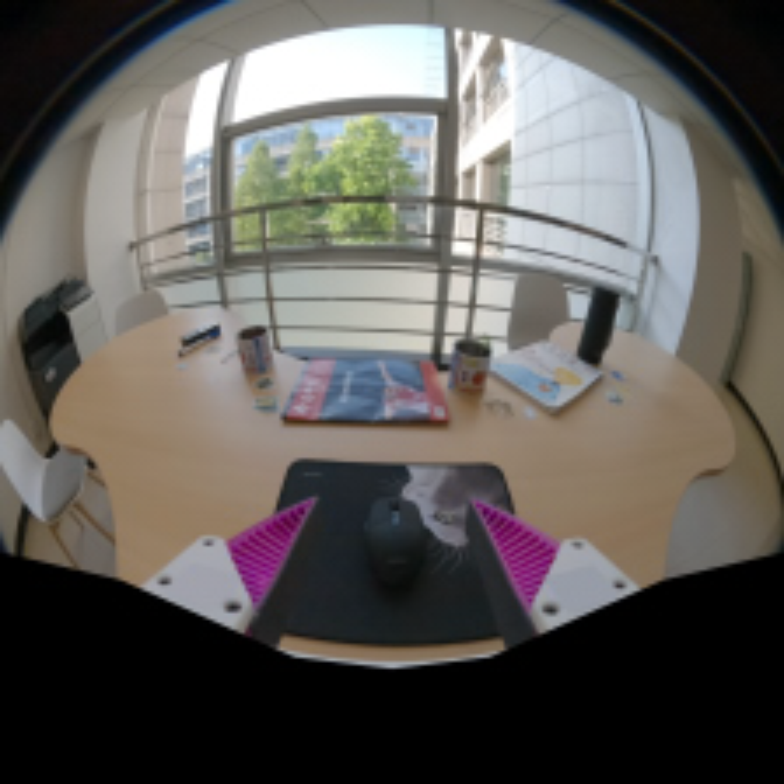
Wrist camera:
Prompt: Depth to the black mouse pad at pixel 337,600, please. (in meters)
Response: 0.255 m

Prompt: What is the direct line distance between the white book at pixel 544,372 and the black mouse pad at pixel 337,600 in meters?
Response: 0.604 m

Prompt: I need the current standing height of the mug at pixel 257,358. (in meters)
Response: 0.084 m

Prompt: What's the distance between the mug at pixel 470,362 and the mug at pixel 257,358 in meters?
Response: 0.426 m

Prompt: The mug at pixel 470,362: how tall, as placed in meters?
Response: 0.090 m

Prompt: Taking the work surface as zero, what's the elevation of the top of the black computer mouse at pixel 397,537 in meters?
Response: 0.041 m

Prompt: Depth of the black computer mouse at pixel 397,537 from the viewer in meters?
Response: 0.286 m

